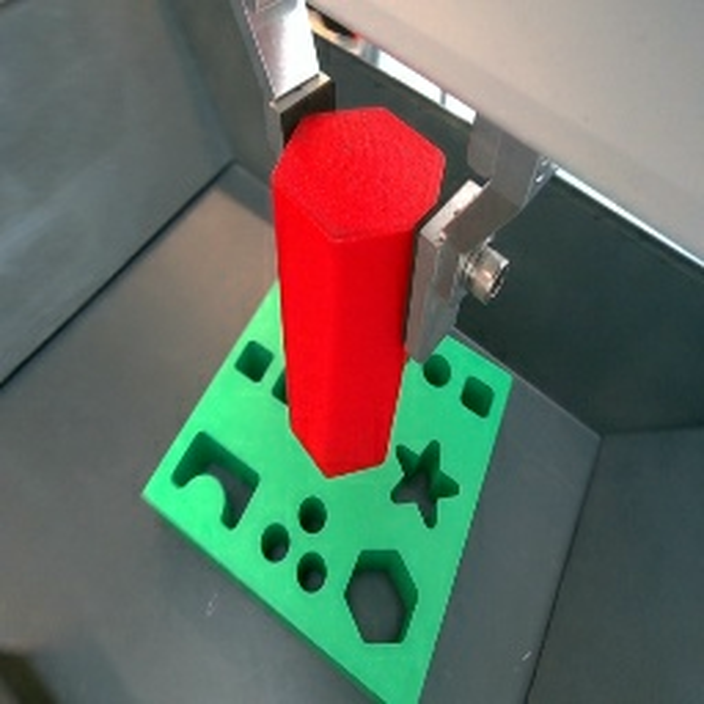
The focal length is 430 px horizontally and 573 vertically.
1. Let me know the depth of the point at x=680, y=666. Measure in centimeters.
about 27.9 centimeters
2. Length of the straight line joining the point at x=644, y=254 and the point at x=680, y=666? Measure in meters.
about 0.220 meters
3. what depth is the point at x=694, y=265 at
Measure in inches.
about 12.5 inches
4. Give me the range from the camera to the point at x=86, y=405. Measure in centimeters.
about 40.8 centimeters
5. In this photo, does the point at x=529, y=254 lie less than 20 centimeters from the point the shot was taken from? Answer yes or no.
no
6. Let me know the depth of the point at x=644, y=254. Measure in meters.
about 0.335 meters
